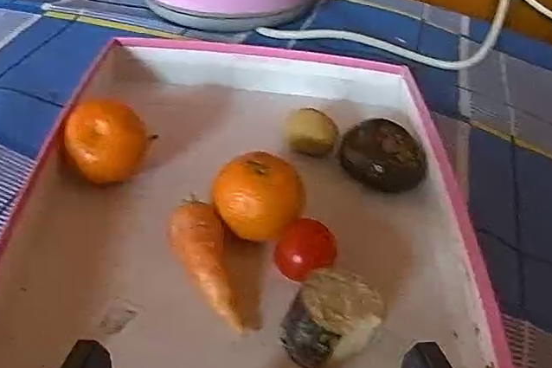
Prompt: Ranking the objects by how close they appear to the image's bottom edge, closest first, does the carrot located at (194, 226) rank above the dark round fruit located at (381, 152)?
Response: Yes.

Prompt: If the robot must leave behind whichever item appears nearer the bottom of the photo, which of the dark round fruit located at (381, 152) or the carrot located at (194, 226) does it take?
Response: The dark round fruit.

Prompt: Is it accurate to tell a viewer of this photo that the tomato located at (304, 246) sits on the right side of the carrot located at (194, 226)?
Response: Yes.

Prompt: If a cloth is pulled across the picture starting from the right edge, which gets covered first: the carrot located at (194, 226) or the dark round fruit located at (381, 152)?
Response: The dark round fruit.

